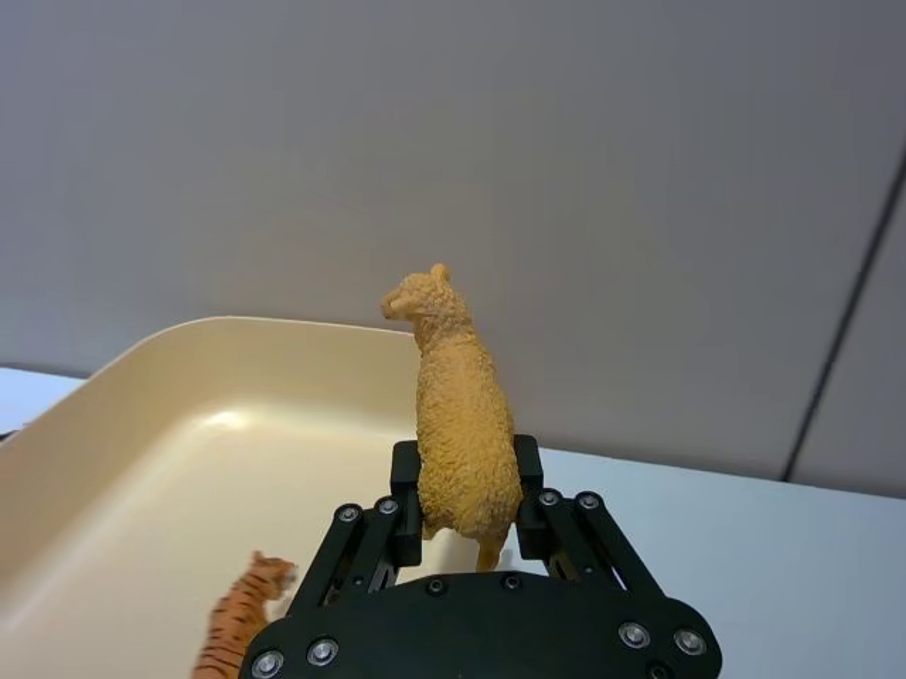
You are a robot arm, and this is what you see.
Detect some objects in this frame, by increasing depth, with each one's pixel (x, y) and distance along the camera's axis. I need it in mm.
orange toy tiger: [238, 616], 242 mm
beige plastic bin: [129, 507], 352 mm

